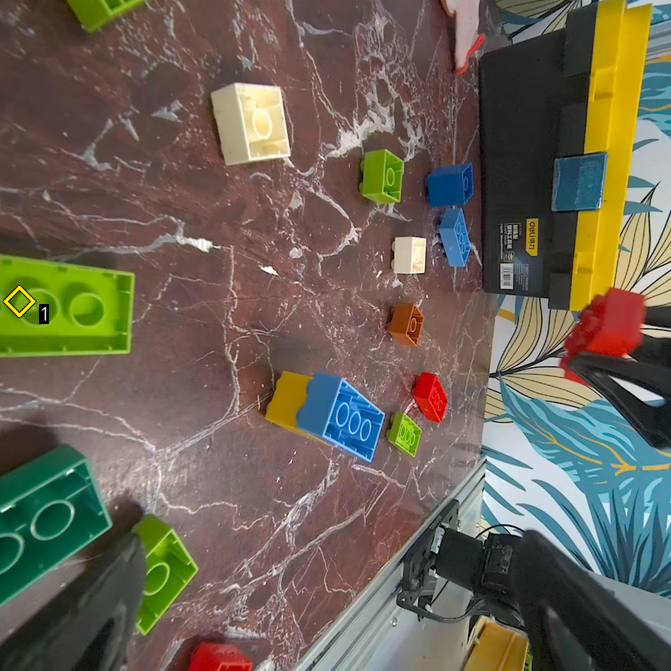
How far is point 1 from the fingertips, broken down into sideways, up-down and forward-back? left by 4.2 in, up by 1.6 in, forward by 2.3 in
